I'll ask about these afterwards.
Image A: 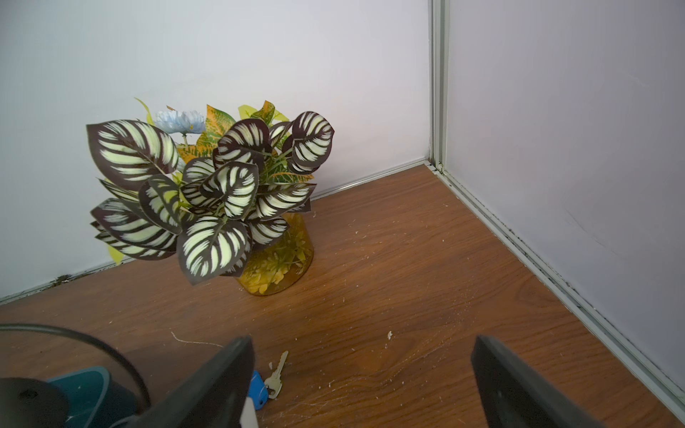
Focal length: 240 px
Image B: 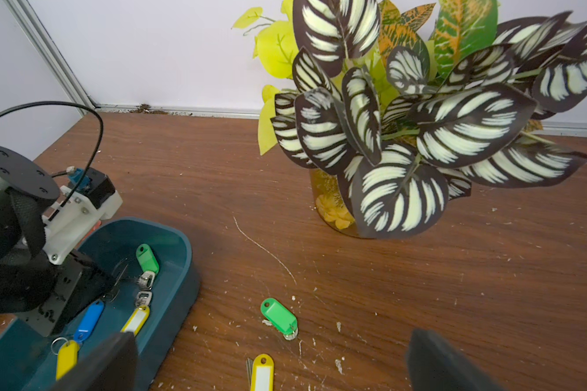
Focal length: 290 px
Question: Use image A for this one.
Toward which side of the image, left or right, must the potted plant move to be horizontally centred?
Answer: right

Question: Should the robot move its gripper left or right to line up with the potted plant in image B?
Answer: right

